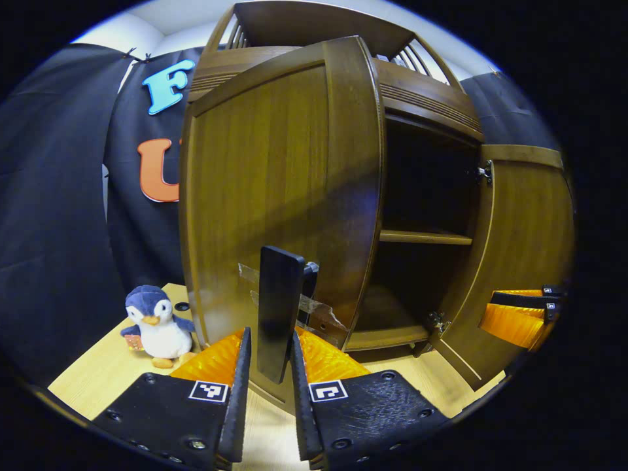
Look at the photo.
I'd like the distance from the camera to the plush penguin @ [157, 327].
30.3 cm
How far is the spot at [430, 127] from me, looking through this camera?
28.3 cm
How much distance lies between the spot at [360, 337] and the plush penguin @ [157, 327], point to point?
45.4 cm
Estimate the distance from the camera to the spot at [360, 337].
43.6 cm
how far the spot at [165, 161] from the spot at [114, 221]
36.8 cm
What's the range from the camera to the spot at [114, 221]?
56.4 cm
